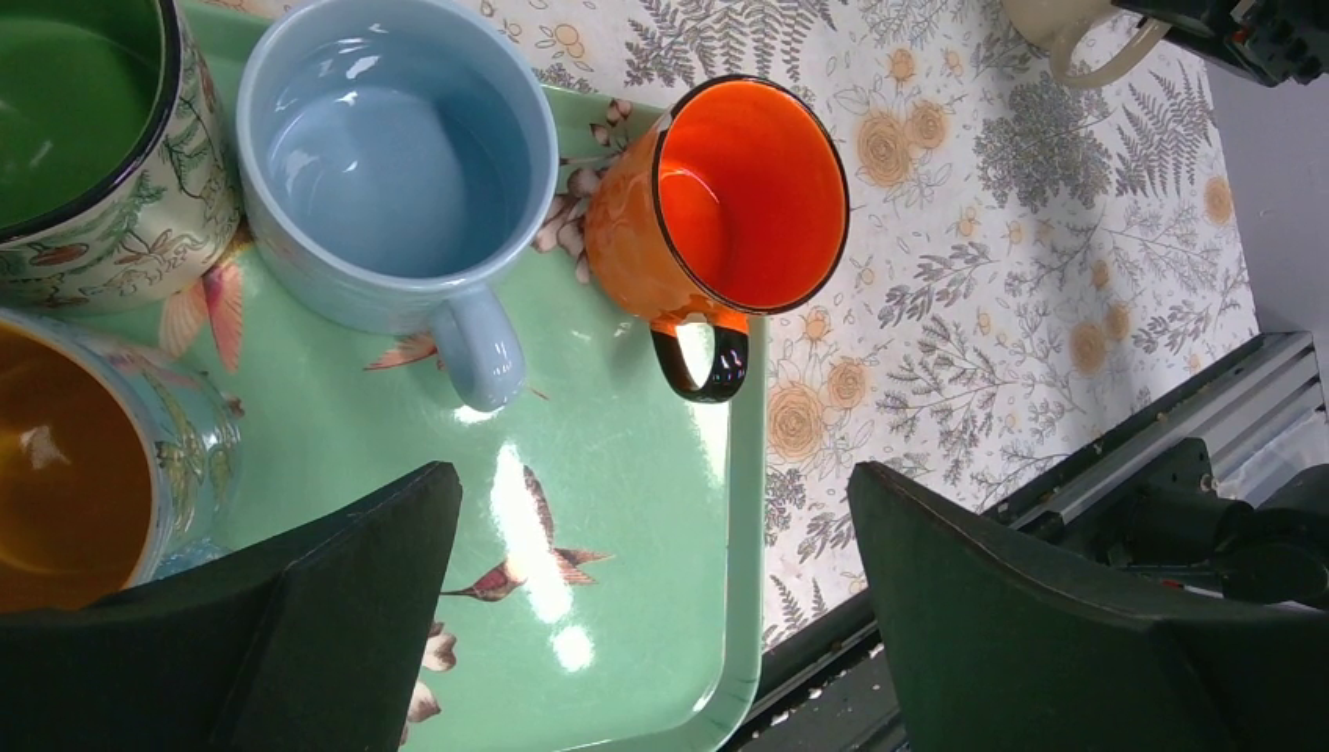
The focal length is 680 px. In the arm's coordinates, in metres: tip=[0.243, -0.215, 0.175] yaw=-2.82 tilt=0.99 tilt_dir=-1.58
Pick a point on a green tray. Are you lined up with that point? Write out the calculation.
Green tray: at (627, 658)
Spot straight below the gripper: (498, 440)
Offset right in the image ≈ 0.062 m
Offset up in the image ≈ -0.104 m
Image right, in the arm's axes = (cos(yaw), sin(yaw)) = (cos(-2.82), sin(-2.82)) = (-0.949, -0.316)
Image up, in the arm's axes = (-sin(yaw), cos(yaw)) = (0.316, -0.949)
Move = offset right × image right + offset up × image up = 0.062 × (-0.949, -0.316) + (-0.104) × (0.316, -0.949) = (-0.092, 0.079) m
Goal = tip + move = (0.243, -0.215) + (-0.092, 0.079) = (0.151, -0.136) m
Distance to move = √((-0.092)² + 0.079²) = 0.121 m
Lined up (within 0.02 m)? 0.121 ≥ 0.02, so no
